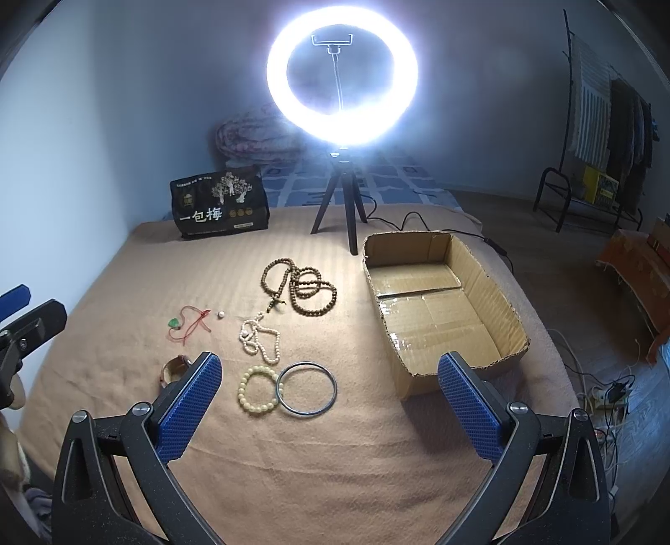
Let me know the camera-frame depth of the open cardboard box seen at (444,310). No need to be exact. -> The camera is 36 centimeters from the open cardboard box seen at (444,310).
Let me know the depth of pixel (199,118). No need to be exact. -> The camera is 91 centimeters from pixel (199,118).
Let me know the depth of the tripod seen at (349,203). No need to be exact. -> The camera is 48 centimeters from the tripod seen at (349,203).
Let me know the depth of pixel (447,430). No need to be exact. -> The camera is 23 centimeters from pixel (447,430).
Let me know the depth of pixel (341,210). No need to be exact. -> The camera is 64 centimeters from pixel (341,210).
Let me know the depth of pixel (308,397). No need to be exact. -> The camera is 27 centimeters from pixel (308,397).
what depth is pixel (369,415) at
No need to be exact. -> It's roughly 25 centimeters from the lens.
